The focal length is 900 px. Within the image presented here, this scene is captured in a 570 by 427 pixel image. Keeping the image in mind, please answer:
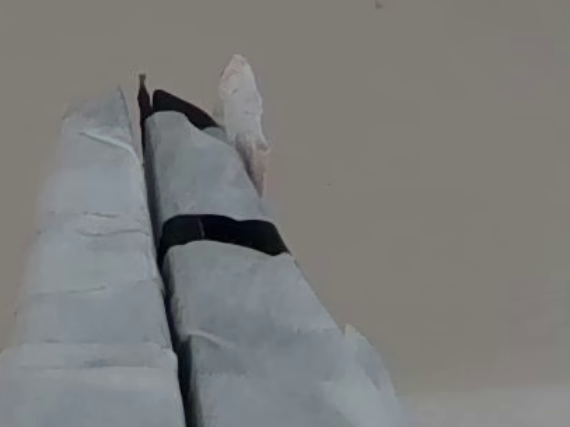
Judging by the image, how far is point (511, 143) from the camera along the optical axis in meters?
0.242

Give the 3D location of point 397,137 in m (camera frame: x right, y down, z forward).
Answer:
(0.026, -0.019, 0.237)

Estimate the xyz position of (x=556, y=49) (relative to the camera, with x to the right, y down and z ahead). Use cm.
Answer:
(6.7, -4.2, 25.1)

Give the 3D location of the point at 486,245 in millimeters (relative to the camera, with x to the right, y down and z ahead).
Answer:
(46, 7, 233)

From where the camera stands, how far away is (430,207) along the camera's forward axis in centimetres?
23.3

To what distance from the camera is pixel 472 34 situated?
0.816ft

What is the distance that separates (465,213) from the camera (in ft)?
0.769

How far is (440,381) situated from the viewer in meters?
0.222

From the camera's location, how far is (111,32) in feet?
0.759

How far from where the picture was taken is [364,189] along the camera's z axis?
9.11 inches

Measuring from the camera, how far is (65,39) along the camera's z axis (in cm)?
22.8

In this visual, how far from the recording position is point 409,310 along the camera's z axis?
22.5 cm
